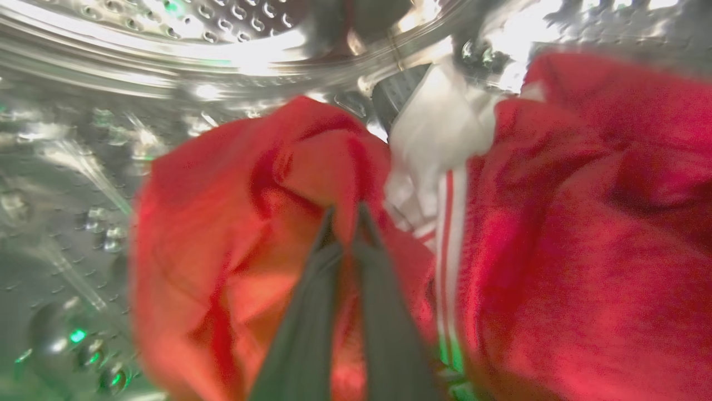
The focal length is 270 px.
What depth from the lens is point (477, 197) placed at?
5.34 inches

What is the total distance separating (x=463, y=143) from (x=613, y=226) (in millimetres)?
89

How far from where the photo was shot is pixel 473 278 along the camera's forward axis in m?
0.123

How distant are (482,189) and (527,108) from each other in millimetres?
56

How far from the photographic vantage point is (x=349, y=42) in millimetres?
263

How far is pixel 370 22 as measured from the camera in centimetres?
25.3

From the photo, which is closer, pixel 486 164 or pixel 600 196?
pixel 600 196

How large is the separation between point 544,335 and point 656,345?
0.094 ft

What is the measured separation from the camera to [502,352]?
102mm

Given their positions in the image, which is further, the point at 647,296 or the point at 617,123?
the point at 617,123

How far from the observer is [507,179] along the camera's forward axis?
5.14 inches

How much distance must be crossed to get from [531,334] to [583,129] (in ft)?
0.332

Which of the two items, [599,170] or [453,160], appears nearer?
[599,170]

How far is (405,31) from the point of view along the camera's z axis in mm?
257

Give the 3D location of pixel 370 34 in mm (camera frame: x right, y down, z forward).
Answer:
(16, -151, 261)

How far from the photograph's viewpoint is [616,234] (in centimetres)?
8.4

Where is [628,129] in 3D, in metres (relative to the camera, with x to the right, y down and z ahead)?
(0.122, -0.028, 0.117)
